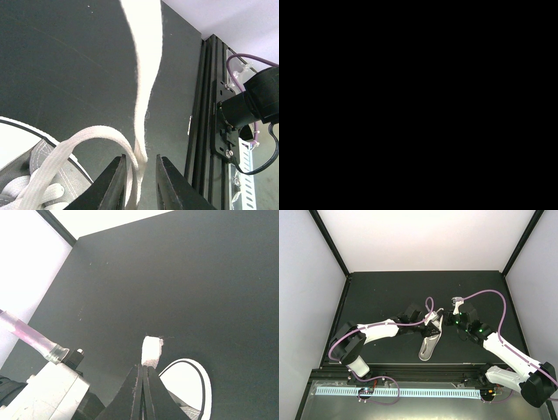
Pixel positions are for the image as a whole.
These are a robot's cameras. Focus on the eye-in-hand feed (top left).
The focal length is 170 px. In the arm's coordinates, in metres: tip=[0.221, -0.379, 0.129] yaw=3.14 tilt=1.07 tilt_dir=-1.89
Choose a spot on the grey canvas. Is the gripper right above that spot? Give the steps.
Grey canvas: pixel (37, 158)
Where the gripper would land: (86, 185)
Offset right in the picture ≈ -0.054 m
Offset up in the picture ≈ 0.014 m
Picture right, in the arm's axes = (cos(yaw), sin(yaw)) = (cos(3.14), sin(3.14)) = (-1.000, 0.002)
Picture up, in the arm's axes = (-sin(yaw), cos(yaw)) = (-0.002, -1.000)
Move = offset right × picture right + offset up × picture up = -0.054 × (-1.000, 0.002) + 0.014 × (-0.002, -1.000) = (0.054, -0.014) m
Goal = tip + move = (0.221, -0.379) + (0.054, -0.014) = (0.275, -0.393) m
Length of the move = √(0.054² + (-0.014)²) = 0.056 m
Lined up (within 0.02 m)? 0.056 ≥ 0.02, so no
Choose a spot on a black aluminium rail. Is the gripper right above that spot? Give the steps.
Black aluminium rail: pixel (205, 113)
Where the gripper would land: (86, 185)
Offset right in the picture ≈ 0.217 m
Offset up in the picture ≈ 0.146 m
Picture right, in the arm's axes = (cos(yaw), sin(yaw)) = (cos(3.14), sin(3.14)) = (-1.000, 0.002)
Picture up, in the arm's axes = (-sin(yaw), cos(yaw)) = (-0.002, -1.000)
Move = offset right × picture right + offset up × picture up = 0.217 × (-1.000, 0.002) + 0.146 × (-0.002, -1.000) = (-0.217, -0.146) m
Goal = tip + move = (0.221, -0.379) + (-0.217, -0.146) = (0.004, -0.525) m
Length of the move = √((-0.217)² + (-0.146)²) = 0.262 m
Lined up (within 0.02 m)? 0.262 ≥ 0.02, so no
